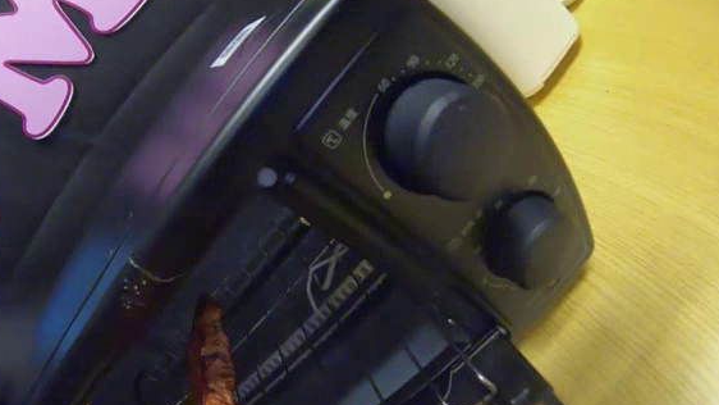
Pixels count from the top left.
| measured depth of pixel 42,51 (metres) | 0.463 |
| depth reading for pixel 36,160 (metres) | 0.496 |
| pixel 344,187 observed depth (metres) | 0.112 |
| closest between pixel 444,289 and pixel 447,107 | pixel 447,107 |
